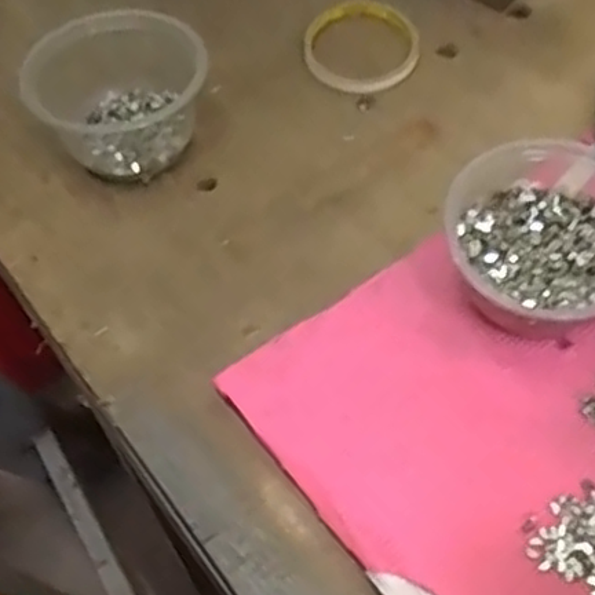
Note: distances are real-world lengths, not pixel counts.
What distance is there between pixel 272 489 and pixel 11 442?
0.698 metres

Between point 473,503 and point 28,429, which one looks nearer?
point 473,503

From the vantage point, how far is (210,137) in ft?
1.917

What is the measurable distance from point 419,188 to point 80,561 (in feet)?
2.819

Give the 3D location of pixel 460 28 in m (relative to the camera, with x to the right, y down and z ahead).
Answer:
(0.119, -0.194, 0.651)

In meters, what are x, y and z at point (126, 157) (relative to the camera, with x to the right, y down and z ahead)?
(-0.110, -0.089, 0.574)

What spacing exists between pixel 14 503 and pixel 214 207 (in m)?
0.765

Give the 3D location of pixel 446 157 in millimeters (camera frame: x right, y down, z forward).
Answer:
(98, -91, 583)

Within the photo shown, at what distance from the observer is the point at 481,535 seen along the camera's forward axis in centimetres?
42.8

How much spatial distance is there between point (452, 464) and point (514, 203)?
0.158m

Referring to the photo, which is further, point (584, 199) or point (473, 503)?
point (584, 199)

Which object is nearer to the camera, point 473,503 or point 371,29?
point 473,503

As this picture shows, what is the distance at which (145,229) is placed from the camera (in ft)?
1.867

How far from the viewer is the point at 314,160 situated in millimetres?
580

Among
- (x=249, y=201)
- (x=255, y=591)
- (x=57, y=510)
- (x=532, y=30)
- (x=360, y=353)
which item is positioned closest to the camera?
(x=255, y=591)

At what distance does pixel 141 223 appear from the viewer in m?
0.570

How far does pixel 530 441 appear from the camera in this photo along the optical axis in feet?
1.496

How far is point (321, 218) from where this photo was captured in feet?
1.815

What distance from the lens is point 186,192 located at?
57.8cm

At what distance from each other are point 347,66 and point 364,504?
33.1cm

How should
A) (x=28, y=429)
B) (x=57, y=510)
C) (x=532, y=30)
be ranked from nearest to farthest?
1. (x=532, y=30)
2. (x=28, y=429)
3. (x=57, y=510)

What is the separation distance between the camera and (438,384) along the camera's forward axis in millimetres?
481

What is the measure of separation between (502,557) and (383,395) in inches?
4.20
